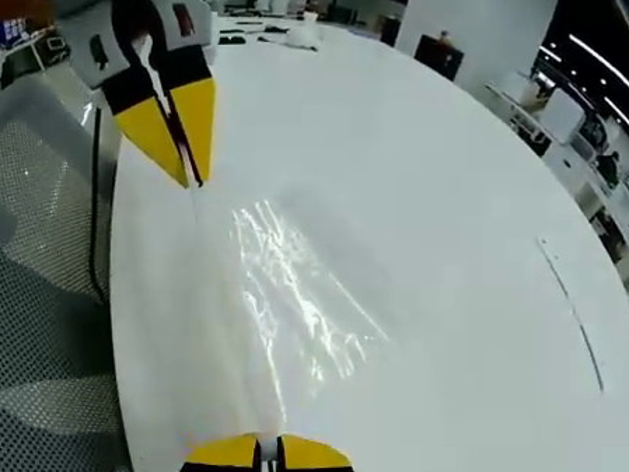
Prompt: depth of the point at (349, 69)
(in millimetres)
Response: 708 millimetres.

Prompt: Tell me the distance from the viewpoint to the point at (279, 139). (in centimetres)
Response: 36.3 centimetres.

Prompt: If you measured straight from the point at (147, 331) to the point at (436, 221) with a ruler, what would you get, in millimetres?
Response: 317 millimetres.

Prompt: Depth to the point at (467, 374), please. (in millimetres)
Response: 213 millimetres.

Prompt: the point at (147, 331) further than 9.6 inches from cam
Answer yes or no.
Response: No.

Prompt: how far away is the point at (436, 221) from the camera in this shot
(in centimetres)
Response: 33.4 centimetres.

